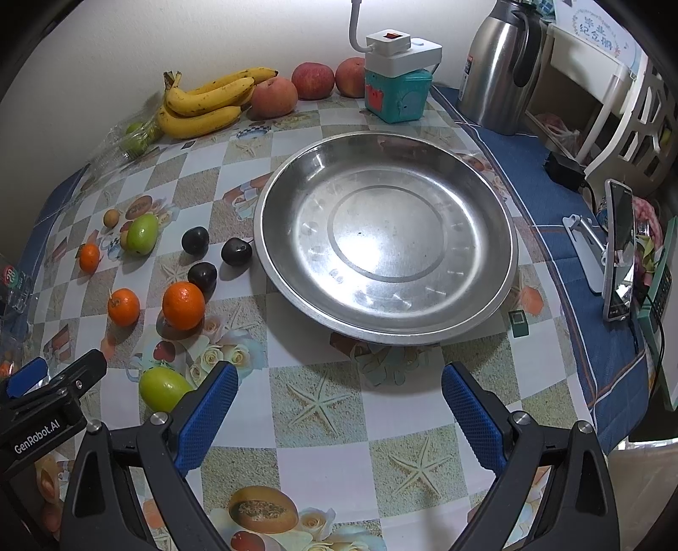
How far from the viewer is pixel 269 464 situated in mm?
154

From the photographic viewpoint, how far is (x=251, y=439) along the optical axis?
6.39 inches

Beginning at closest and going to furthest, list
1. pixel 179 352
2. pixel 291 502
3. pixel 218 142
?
pixel 291 502 < pixel 179 352 < pixel 218 142

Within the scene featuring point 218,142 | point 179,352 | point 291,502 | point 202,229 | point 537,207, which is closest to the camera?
point 291,502

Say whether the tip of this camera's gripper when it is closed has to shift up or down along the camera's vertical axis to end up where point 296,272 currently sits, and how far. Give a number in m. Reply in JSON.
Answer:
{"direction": "up", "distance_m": 0.052}

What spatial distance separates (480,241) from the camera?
0.223m

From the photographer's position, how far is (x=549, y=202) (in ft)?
0.840

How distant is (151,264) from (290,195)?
0.169 metres

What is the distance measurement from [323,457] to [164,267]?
23.2cm

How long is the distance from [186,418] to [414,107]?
1.358 ft

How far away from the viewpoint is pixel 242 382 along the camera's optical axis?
181 millimetres

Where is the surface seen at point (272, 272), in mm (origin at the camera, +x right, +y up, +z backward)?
(-47, 13, -181)

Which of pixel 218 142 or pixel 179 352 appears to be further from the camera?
pixel 218 142

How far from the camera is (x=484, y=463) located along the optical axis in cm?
6.2

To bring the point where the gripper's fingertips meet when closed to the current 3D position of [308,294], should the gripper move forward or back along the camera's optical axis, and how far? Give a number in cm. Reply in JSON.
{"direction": "forward", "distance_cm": 6.0}

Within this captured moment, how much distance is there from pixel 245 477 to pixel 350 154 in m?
0.321

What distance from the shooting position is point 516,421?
62 mm

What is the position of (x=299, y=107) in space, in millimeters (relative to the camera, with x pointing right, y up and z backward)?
(-62, 301, -344)

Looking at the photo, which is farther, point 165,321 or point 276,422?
point 165,321

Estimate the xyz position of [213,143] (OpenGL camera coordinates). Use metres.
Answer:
(-0.182, 0.219, -0.306)

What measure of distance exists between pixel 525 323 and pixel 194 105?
516 millimetres

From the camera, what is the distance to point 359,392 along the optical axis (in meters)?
0.177

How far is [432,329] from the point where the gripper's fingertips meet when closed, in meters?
0.074

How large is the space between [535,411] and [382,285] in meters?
0.180

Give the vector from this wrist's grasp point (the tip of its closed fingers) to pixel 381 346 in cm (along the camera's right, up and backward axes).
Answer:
(3.2, -0.5, -6.1)

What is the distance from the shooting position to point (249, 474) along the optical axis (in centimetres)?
15.0
